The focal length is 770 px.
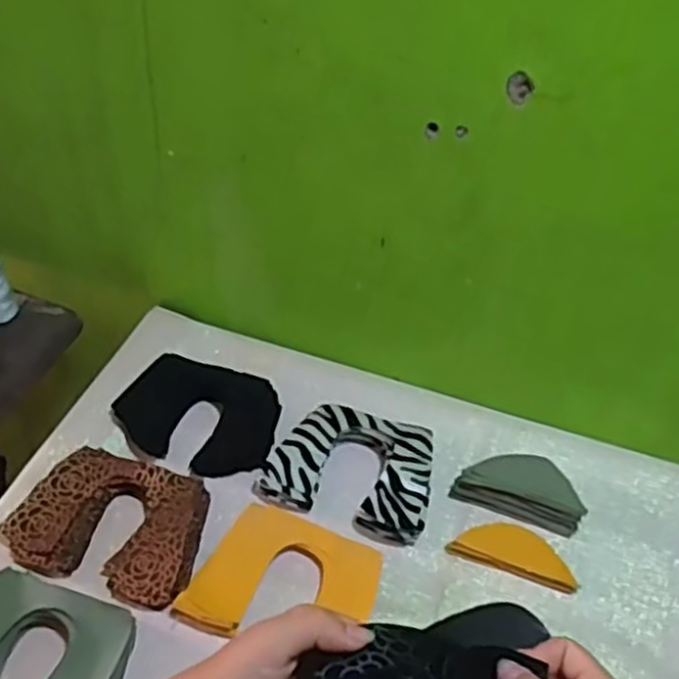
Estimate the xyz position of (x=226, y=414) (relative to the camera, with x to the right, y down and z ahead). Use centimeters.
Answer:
(-11.9, 7.9, 79.5)

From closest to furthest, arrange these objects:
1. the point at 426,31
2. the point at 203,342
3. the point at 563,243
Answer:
the point at 426,31 → the point at 563,243 → the point at 203,342

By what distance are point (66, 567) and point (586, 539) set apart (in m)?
0.48

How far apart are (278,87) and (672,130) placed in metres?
0.32

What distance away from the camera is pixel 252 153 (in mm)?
765

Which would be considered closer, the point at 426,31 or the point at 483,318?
the point at 426,31

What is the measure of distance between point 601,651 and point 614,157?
1.339 feet

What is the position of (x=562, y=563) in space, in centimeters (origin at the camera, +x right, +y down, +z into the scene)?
(20.3, 20.6, 70.1)

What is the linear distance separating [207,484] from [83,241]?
375 millimetres

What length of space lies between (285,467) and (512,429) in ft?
0.84

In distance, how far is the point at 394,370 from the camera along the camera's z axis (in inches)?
33.89

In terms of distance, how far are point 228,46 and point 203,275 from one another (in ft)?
0.86

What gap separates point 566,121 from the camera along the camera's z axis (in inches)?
25.43

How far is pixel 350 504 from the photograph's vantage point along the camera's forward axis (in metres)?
0.74

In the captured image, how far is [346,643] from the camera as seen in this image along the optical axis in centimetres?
34.9

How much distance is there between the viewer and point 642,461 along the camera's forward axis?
2.614 feet

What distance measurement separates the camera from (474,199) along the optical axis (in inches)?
28.00

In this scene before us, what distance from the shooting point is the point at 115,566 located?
0.65 metres

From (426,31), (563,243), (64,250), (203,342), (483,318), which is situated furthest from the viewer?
(64,250)

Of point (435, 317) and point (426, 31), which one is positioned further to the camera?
point (435, 317)

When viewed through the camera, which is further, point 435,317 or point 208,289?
point 208,289

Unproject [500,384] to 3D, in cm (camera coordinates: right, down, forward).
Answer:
(16.9, 5.0, 83.0)

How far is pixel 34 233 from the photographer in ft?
3.15
